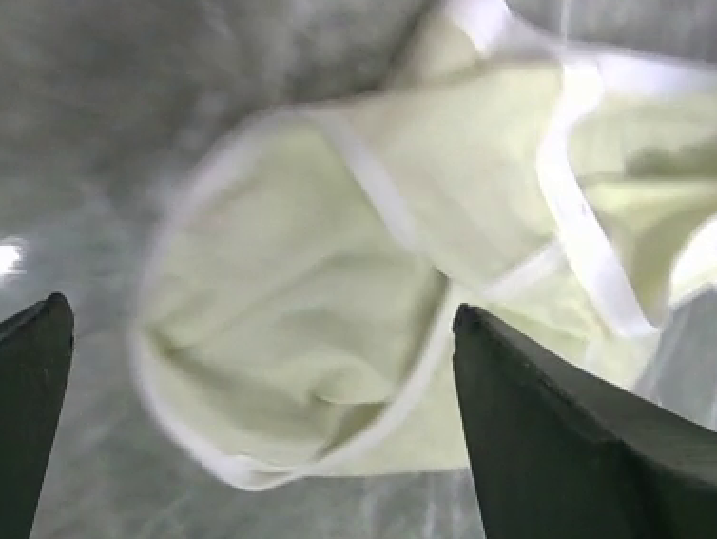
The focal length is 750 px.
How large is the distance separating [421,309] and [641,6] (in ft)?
0.456

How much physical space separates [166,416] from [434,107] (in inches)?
5.04

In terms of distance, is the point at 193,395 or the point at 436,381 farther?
the point at 436,381

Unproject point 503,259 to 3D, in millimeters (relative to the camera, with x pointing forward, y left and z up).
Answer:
(259, -49, 3)

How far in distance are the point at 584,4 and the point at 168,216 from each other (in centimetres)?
16.4

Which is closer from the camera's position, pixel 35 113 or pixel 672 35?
pixel 35 113

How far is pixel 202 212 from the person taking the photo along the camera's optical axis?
0.216 metres

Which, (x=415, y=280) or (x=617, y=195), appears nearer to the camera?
(x=415, y=280)

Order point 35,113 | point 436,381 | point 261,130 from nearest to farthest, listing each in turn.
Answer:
1. point 35,113
2. point 261,130
3. point 436,381

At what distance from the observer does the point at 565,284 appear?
27.2 cm

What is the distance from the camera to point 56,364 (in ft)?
0.447

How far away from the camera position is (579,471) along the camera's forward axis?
8.9 cm

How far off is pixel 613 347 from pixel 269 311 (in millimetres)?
137

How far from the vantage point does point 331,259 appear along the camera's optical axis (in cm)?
24.2

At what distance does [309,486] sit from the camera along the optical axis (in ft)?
0.904

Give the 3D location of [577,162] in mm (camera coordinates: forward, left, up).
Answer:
(276, -79, 39)

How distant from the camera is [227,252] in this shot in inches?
8.84

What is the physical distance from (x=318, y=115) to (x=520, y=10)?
84mm

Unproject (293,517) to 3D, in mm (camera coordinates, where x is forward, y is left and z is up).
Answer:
(277, 24, -91)

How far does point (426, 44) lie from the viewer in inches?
9.27

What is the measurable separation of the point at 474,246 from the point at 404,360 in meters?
0.047

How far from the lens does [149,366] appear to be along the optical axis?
225 mm

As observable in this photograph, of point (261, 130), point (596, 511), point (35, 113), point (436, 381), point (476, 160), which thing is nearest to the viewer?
point (596, 511)
